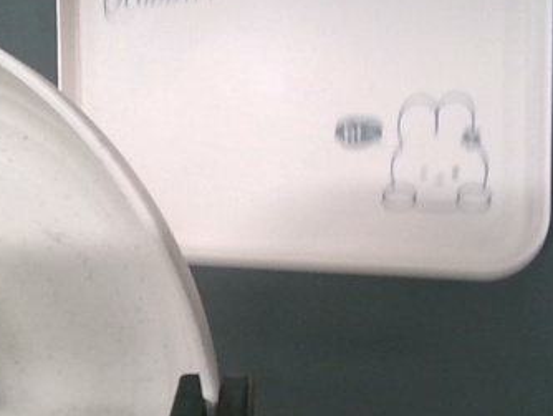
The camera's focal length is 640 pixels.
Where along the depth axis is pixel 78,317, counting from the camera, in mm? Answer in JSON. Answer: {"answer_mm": 194}
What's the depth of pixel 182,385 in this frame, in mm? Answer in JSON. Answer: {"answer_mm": 155}
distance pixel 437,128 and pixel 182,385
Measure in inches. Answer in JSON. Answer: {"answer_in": 10.0}
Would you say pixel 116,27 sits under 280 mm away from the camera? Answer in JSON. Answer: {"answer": false}
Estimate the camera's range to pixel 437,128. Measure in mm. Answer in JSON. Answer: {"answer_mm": 365}
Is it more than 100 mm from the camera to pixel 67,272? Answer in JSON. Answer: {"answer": true}
